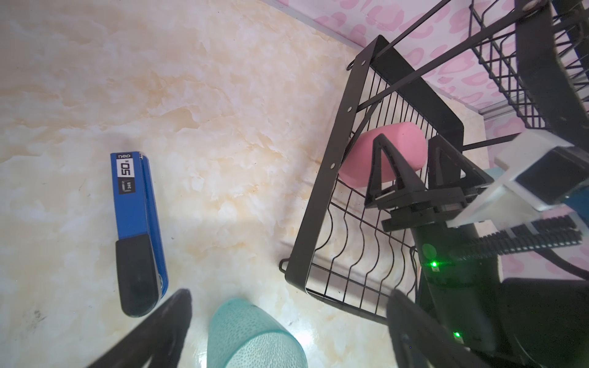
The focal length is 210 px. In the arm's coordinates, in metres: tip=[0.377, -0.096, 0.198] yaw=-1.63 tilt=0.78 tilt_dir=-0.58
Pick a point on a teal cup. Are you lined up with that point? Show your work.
Teal cup: at (250, 340)
Spot straight below the gripper: (217, 254)
Gap right in the picture ≈ 0.010 m
Gap up in the picture ≈ -0.048 m
Picture right, in the arm's axes = (cos(yaw), sin(yaw)) = (cos(-1.63), sin(-1.63)) = (-0.059, -0.998)
Picture up, in the arm's axes = (-sin(yaw), cos(yaw)) = (0.998, -0.059)
Move = gap right × picture right + gap up × picture up = 0.010 × (-0.059, -0.998) + (-0.048) × (0.998, -0.059) = (-0.048, -0.007) m
New position = tip + move = (0.377, -0.096) + (-0.048, -0.007) = (0.329, -0.103) m
Distance to move = √((-0.048)² + (-0.007)²) = 0.049 m
Lined up (within 0.02 m)? 0.049 ≥ 0.02, so no
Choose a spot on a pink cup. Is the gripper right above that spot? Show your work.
Pink cup: at (403, 134)
Spot straight below the gripper: (217, 254)
Gap right in the picture ≈ 0.189 m
Gap up in the picture ≈ 0.133 m
Picture right, in the arm's axes = (cos(yaw), sin(yaw)) = (cos(-1.63), sin(-1.63)) = (-0.059, -0.998)
Picture up, in the arm's axes = (-sin(yaw), cos(yaw)) = (0.998, -0.059)
Move = gap right × picture right + gap up × picture up = 0.189 × (-0.059, -0.998) + 0.133 × (0.998, -0.059) = (0.122, -0.196) m
New position = tip + move = (0.377, -0.096) + (0.122, -0.196) = (0.499, -0.292) m
Distance to move = √(0.122² + (-0.196)²) = 0.231 m
Lined up (within 0.02 m)? 0.231 ≥ 0.02, so no
